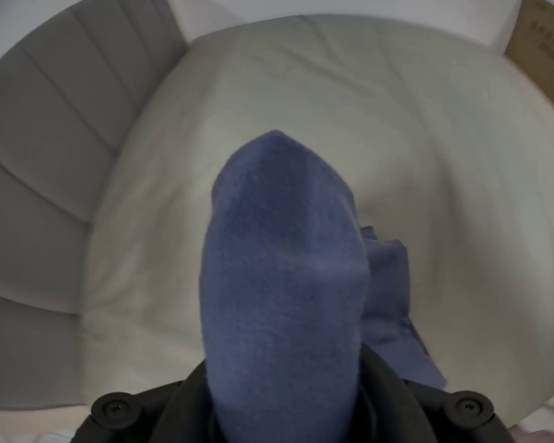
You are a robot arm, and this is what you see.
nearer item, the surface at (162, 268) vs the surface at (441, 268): The surface at (441, 268)
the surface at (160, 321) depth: 23.3 centimeters
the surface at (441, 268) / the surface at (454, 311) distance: 5.1 centimeters
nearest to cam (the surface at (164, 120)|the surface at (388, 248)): The surface at (388, 248)
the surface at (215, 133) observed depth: 34.1 centimeters
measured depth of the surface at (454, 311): 16.6 centimeters
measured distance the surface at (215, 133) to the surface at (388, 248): 31.0 centimeters
